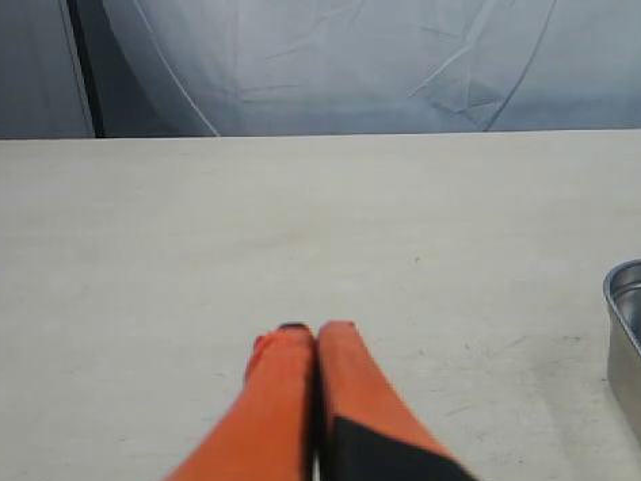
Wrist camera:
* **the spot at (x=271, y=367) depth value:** 9.9 cm
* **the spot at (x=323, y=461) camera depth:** 10.2 cm
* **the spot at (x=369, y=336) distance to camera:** 42.6 cm
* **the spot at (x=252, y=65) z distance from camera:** 73.0 cm
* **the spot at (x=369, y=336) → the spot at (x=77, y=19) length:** 84.9 cm
